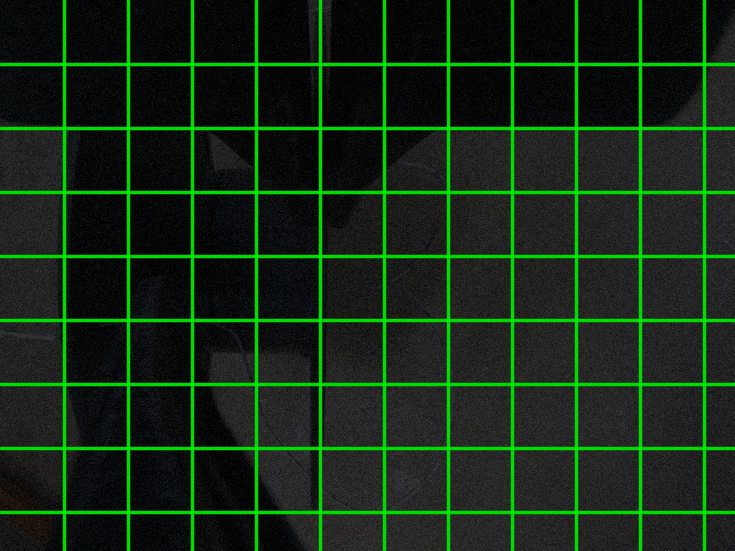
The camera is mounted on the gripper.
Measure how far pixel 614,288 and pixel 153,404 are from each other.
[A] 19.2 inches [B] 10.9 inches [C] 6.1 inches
[B]
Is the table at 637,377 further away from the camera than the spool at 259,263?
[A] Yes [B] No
[A]
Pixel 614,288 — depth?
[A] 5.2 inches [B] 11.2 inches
[B]
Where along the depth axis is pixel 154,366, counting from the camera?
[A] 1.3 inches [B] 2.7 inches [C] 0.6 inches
[B]
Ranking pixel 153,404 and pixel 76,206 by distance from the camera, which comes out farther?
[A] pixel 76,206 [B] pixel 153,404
[A]
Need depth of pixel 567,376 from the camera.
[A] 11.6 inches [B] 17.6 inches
[A]
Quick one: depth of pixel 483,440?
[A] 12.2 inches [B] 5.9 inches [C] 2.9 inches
[A]
